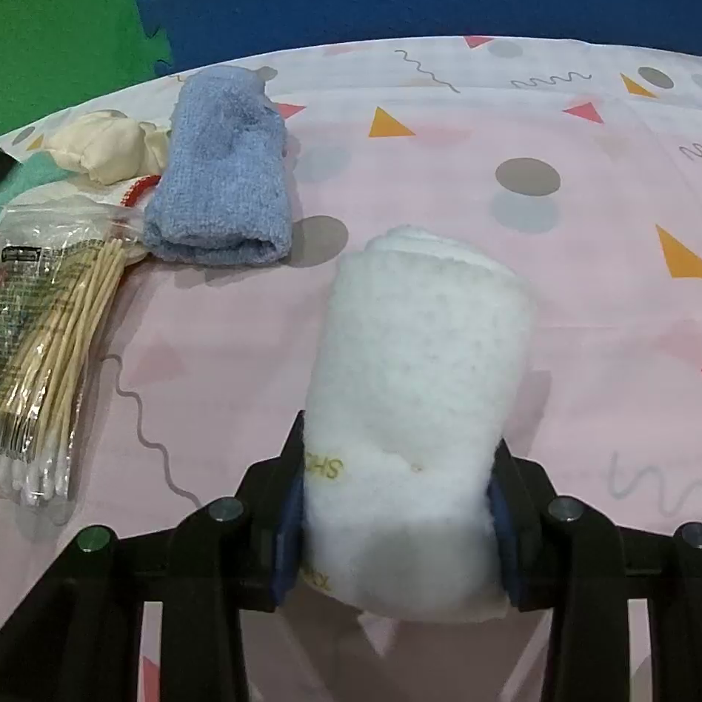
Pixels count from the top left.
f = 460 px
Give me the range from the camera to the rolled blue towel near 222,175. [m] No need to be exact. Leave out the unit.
0.17
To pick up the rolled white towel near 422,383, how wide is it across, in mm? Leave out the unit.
42
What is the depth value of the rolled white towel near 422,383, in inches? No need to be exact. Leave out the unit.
3
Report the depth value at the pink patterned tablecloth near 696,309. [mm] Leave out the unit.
144
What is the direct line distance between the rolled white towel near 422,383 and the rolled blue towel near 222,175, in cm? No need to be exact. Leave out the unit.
12
